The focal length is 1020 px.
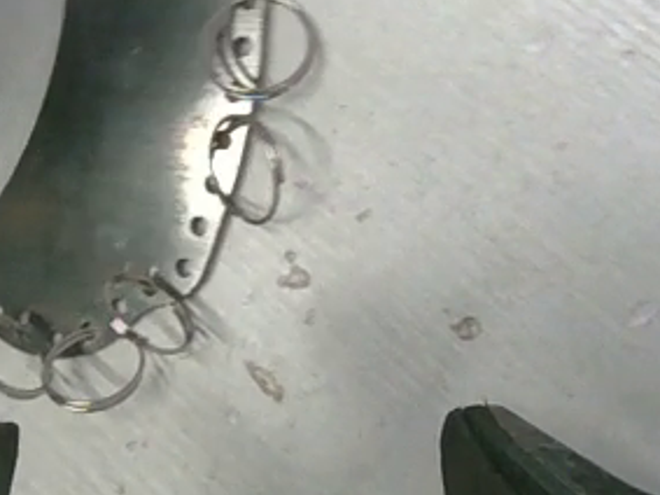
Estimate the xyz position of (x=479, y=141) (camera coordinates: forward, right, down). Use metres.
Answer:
(0.200, 0.028, -0.020)

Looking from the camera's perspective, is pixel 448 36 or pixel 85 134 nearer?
pixel 448 36

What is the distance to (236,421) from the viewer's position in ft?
0.718

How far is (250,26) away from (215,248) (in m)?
0.047

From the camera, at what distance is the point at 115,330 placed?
0.745ft

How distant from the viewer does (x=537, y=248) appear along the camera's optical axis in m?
0.197

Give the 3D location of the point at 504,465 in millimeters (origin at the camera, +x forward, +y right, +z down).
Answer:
(115, 19, 25)

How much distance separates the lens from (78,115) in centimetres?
22.7

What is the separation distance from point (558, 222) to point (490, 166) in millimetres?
17

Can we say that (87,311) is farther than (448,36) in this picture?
Yes

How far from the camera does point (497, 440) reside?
0.398ft

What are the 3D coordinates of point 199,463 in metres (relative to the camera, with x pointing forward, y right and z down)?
(0.222, -0.029, 0.048)

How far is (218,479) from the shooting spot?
221mm

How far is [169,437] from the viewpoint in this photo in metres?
0.224

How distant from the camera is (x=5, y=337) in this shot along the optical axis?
0.237 m

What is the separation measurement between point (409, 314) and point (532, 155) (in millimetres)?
39

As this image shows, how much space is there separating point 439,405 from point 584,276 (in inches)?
1.49

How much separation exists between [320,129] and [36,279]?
0.254 ft

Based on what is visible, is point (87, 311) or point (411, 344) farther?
point (87, 311)

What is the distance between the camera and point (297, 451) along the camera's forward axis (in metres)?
0.215
